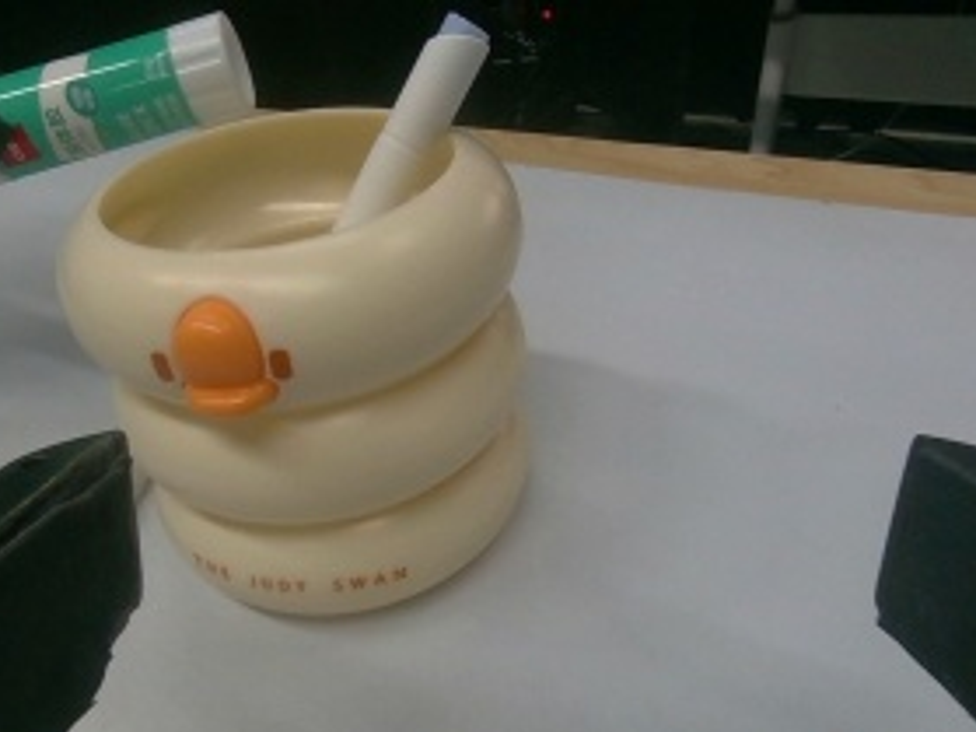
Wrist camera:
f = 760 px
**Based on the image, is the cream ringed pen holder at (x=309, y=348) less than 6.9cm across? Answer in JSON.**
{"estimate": false}

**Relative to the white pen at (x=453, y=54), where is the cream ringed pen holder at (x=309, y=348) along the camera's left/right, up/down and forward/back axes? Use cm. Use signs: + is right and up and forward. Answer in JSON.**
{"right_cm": -2.6, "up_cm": -6.5, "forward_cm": -2.5}

